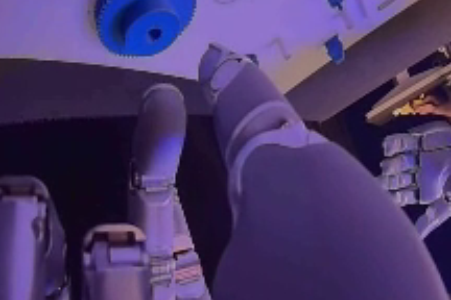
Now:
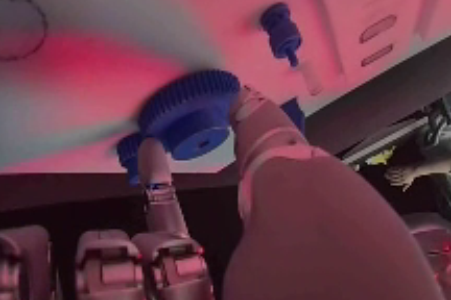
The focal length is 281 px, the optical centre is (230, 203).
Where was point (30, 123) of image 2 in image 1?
[207, 40]
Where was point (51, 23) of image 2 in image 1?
out of view
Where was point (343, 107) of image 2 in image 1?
[369, 44]
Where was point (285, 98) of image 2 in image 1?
[329, 36]
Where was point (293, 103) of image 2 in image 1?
[335, 38]
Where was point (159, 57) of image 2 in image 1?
[276, 7]
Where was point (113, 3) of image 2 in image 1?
out of view
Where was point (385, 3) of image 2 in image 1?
out of view
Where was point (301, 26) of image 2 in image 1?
out of view
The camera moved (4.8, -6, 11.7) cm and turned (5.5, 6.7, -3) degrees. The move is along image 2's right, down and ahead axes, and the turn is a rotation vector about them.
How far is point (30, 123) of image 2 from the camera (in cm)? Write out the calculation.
In image 1: (207, 40)
Lens distortion: too large to triangulate
Depth ≈ 10.2 cm
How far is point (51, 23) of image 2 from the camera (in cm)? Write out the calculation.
In image 1: out of view, so can't triangulate
Depth ≈ 6.8 cm
